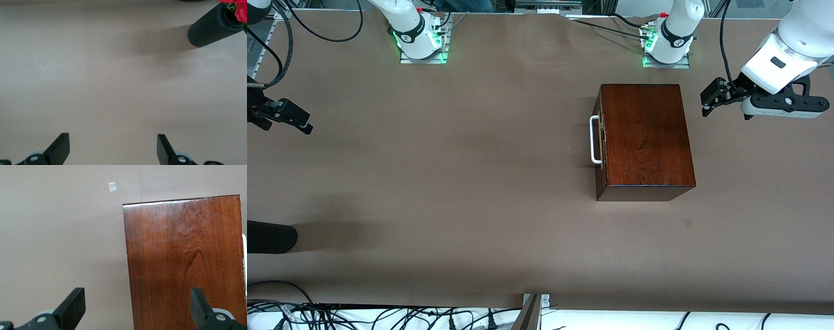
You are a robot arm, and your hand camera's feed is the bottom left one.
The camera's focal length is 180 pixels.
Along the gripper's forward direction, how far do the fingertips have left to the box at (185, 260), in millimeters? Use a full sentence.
Looking down the gripper's axis, the fingertips are behind the box at (185, 260) by 227mm.
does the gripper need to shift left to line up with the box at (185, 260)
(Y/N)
N
